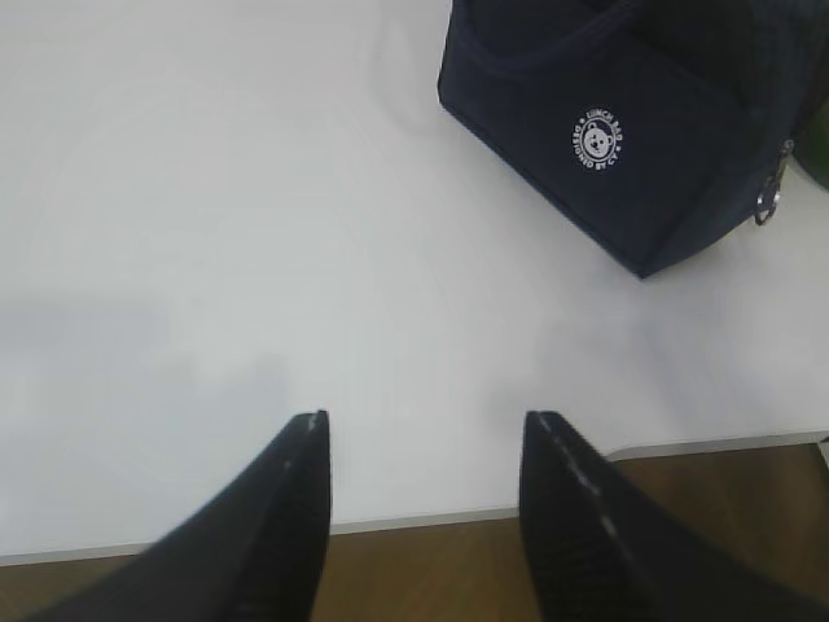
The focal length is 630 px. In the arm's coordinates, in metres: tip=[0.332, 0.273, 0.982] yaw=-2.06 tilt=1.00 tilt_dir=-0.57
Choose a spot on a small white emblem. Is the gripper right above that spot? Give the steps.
Small white emblem: at (597, 135)
Going straight down, the gripper lands: below the picture
Error right in the picture ~ 0.103 m
Error up in the picture ~ 0.222 m
Picture right, in the arm's axes = (cos(yaw), sin(yaw)) = (cos(-2.06), sin(-2.06)) = (-0.470, -0.883)
Picture up, in the arm's axes = (-sin(yaw), cos(yaw)) = (0.883, -0.470)
Move = error right * picture right + error up * picture up = 0.103 * (-0.470, -0.883) + 0.222 * (0.883, -0.470) = (0.148, -0.195) m
New position = tip + move = (0.332, 0.273) + (0.148, -0.195) = (0.480, 0.078) m
Length of the move = sqrt(0.148**2 + (-0.195)**2) = 0.245 m
Lined up (within 0.02 m)? 0.245 >= 0.02, so no
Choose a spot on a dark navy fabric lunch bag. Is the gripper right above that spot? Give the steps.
Dark navy fabric lunch bag: at (652, 115)
Going straight down, the gripper lands: below the picture
Error right in the picture ~ 0.117 m
Error up in the picture ~ 0.205 m
Picture right, in the arm's axes = (cos(yaw), sin(yaw)) = (cos(-2.06), sin(-2.06)) = (-0.470, -0.883)
Picture up, in the arm's axes = (-sin(yaw), cos(yaw)) = (0.883, -0.470)
Move = error right * picture right + error up * picture up = 0.117 * (-0.470, -0.883) + 0.205 * (0.883, -0.470) = (0.126, -0.200) m
New position = tip + move = (0.332, 0.273) + (0.126, -0.200) = (0.458, 0.073) m
Length of the move = sqrt(0.126**2 + (-0.200)**2) = 0.236 m
Lined up (within 0.02 m)? 0.236 >= 0.02, so no
